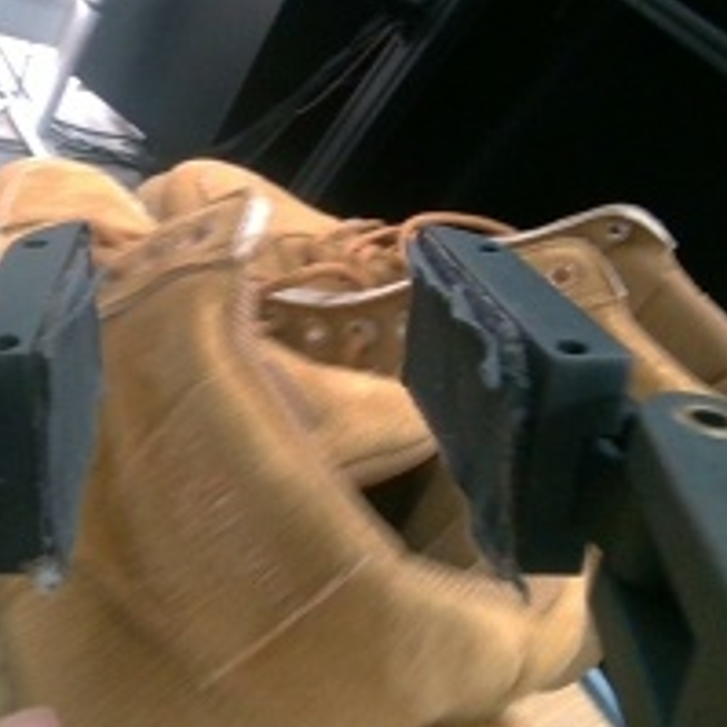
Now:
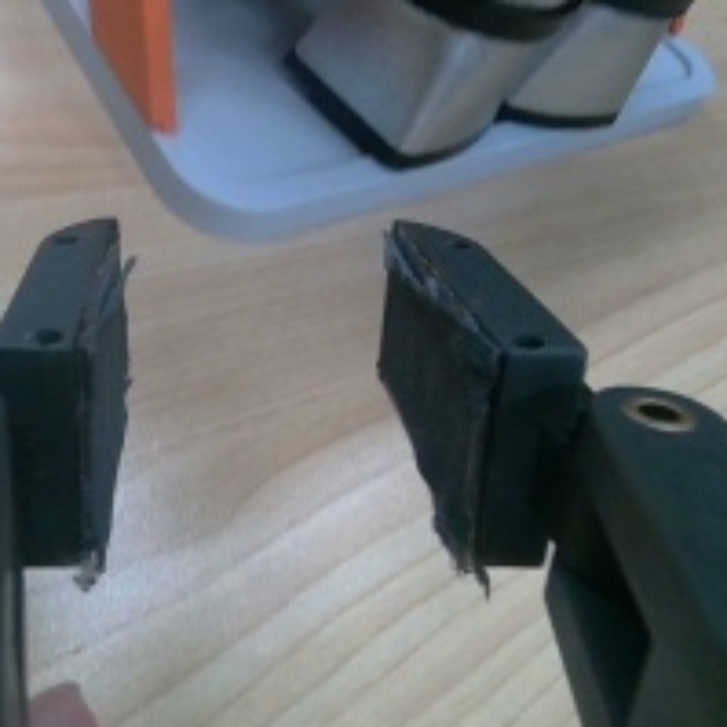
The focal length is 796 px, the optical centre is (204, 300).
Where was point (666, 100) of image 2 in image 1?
out of view
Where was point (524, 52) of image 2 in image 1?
out of view
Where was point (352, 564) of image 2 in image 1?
out of view
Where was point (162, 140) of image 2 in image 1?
out of view
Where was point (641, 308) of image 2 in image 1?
out of view
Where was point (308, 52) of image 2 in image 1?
out of view
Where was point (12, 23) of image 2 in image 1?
out of view
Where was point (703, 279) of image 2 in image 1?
out of view
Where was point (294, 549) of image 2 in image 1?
out of view
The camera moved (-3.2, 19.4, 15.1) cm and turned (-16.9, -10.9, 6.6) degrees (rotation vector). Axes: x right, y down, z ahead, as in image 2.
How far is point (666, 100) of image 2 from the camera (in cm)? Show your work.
In image 1: out of view, so can't triangulate
Depth ≈ 28.4 cm
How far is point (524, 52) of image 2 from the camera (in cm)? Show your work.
In image 1: out of view, so can't triangulate
Depth ≈ 20.2 cm
